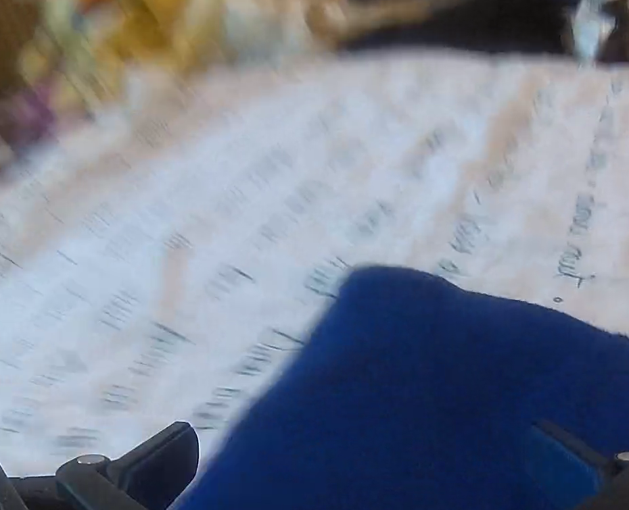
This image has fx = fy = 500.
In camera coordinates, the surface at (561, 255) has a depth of 27 cm.
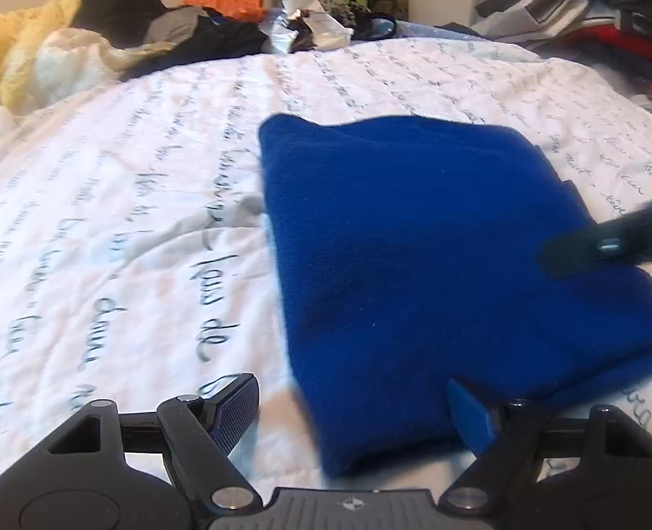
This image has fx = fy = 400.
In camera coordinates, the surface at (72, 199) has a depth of 29 cm.
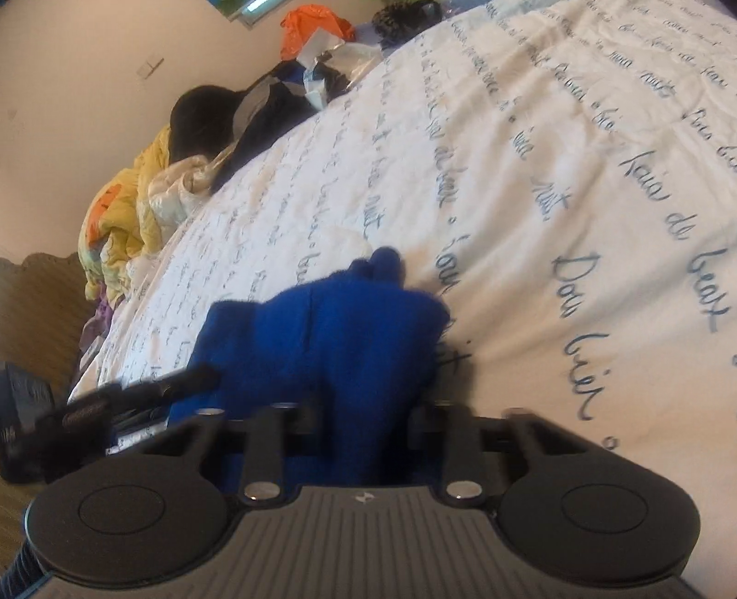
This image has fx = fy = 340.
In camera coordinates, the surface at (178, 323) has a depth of 42 cm.
